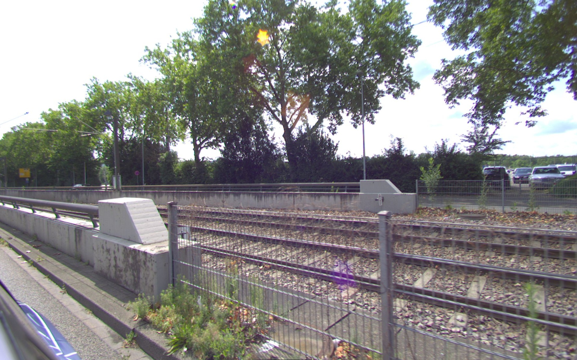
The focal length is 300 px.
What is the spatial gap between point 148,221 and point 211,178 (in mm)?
21525

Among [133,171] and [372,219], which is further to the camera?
[133,171]

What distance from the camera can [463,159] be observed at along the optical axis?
64.9 ft

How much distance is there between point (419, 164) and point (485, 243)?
47.4 ft

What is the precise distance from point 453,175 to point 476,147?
213 cm

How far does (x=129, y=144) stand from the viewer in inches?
1860

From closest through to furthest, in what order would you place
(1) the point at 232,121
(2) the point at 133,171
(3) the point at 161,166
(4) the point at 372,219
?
(4) the point at 372,219, (1) the point at 232,121, (3) the point at 161,166, (2) the point at 133,171

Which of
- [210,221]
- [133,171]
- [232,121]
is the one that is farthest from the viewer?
[133,171]

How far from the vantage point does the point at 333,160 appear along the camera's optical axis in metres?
26.3

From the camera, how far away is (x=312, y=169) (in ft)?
82.3

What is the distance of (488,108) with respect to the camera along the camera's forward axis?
56.5 feet

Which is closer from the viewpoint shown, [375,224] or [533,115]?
[375,224]

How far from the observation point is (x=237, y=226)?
10.6 meters

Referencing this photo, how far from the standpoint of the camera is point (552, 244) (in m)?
6.37

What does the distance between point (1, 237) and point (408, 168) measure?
810 inches

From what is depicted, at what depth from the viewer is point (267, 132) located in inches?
1253

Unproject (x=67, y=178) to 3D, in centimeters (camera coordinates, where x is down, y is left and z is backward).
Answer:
(1, 4747, -6563)

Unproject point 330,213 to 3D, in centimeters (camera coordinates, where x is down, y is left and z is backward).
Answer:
(141, -192, -1246)

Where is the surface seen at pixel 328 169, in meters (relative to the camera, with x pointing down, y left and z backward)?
(-0.72, -3.71, -24.83)

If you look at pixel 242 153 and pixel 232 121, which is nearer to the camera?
pixel 242 153

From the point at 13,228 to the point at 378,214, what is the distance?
11921 mm

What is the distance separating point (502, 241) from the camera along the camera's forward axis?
682 cm

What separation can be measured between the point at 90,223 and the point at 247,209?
740 cm
